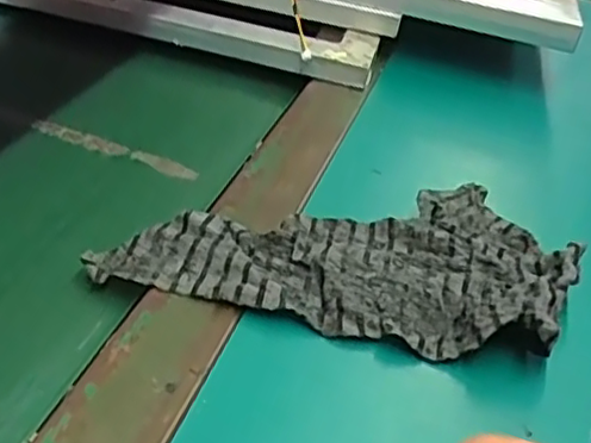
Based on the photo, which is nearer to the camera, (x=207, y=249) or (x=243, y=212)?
(x=207, y=249)

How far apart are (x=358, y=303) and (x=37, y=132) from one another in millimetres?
260

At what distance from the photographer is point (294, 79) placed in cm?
59.6

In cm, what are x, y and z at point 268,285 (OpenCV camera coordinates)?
(-1.4, 3.2, 37.0)

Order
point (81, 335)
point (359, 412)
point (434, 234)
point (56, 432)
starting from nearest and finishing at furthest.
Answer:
point (56, 432) < point (359, 412) < point (81, 335) < point (434, 234)

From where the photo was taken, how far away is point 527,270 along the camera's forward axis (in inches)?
15.77

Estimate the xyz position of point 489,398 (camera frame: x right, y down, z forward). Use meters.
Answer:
(0.092, 0.084, 0.351)

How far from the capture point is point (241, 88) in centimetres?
61.0

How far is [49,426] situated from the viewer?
0.29 meters

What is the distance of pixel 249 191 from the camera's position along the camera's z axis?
0.45 m

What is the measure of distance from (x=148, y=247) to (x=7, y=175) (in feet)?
0.40

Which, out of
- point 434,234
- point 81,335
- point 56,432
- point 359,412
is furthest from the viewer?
point 434,234

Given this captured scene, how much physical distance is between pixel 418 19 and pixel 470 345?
35.0 cm

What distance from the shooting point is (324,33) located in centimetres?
63.2

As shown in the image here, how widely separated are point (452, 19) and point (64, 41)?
1.074 feet

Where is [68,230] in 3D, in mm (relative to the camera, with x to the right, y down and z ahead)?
(-130, 5, 415)

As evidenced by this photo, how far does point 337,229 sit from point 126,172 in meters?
0.15

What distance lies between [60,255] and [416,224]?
0.646 ft

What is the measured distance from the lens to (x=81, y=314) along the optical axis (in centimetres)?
36.7

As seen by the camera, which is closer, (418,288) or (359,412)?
(359,412)

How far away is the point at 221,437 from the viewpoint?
30.5cm

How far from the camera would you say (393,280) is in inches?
14.87

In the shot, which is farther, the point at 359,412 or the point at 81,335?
the point at 81,335
